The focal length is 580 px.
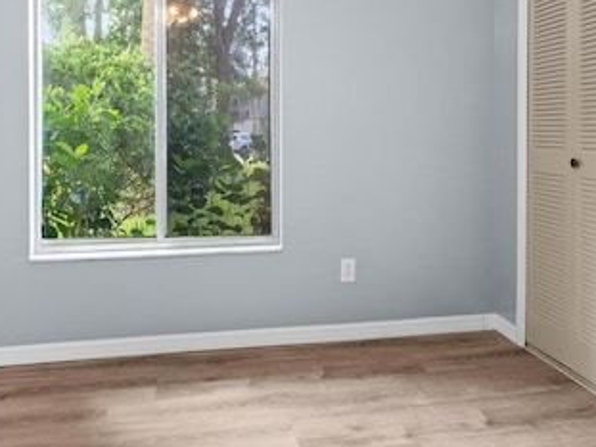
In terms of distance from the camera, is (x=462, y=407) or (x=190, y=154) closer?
(x=462, y=407)

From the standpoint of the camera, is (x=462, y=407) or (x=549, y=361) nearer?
(x=462, y=407)

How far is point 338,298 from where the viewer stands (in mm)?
3195

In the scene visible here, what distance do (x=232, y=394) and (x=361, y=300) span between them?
3.11 feet

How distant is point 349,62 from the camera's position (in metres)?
3.03

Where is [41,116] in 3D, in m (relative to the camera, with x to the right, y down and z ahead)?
(-1.31, -0.55, 2.83)

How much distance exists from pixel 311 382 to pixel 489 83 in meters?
1.88

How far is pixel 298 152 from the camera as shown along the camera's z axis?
9.96 feet

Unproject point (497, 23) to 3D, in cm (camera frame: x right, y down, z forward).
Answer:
(111, -112, 314)

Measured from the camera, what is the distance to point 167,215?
3083mm

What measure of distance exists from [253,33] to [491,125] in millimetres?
1432

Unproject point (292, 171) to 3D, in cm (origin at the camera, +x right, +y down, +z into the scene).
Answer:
(-3, -28, 305)

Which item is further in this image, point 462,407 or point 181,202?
point 181,202

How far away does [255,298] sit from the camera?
3100 mm

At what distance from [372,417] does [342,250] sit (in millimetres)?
986

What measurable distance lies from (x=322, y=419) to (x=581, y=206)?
57.7 inches

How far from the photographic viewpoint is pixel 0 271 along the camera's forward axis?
9.12ft

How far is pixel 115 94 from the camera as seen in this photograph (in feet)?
9.61

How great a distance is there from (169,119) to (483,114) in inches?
68.7

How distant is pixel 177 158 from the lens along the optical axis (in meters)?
3.06

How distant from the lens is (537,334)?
3028 mm
